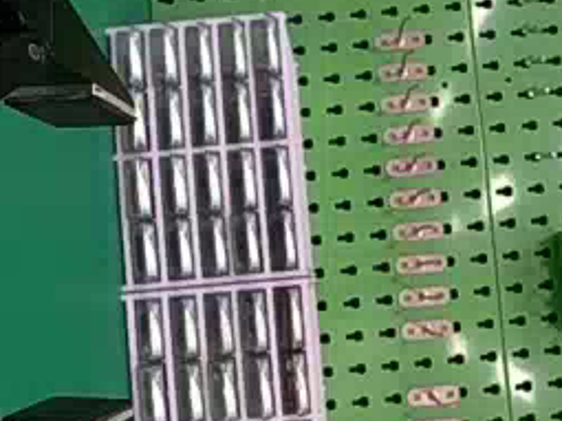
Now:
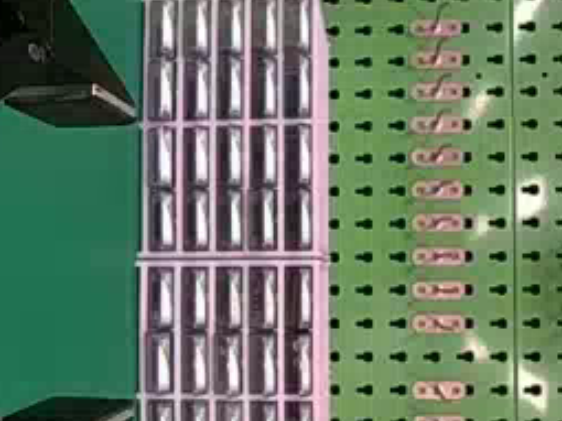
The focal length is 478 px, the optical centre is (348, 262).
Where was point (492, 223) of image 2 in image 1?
[470, 227]
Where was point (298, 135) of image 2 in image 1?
[276, 157]
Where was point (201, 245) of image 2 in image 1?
[187, 274]
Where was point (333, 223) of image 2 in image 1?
[316, 240]
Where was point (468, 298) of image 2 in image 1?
[453, 302]
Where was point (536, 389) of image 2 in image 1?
[527, 385]
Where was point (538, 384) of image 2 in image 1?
[529, 380]
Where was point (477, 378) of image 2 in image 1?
[469, 379]
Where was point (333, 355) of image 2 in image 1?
[327, 371]
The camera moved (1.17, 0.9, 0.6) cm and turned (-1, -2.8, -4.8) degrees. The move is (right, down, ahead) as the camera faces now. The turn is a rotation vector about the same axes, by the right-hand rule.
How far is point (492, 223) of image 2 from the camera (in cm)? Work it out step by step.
In image 1: (470, 227)
Lens distortion: small
Corrected for the turn = (470, 227) rotated by (1, 2.8, 4.8) degrees = (498, 230)
Shift in y = 230 - 223 = 7 px, too small to triangulate
Depth ≈ 72.2 cm
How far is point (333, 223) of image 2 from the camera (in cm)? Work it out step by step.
In image 1: (316, 240)
Lens distortion: small
Corrected for the turn = (316, 240) rotated by (1, 2.8, 4.8) degrees = (342, 230)
Shift in x = 342 - 333 = 9 px, too small to triangulate
Depth ≈ 73.0 cm
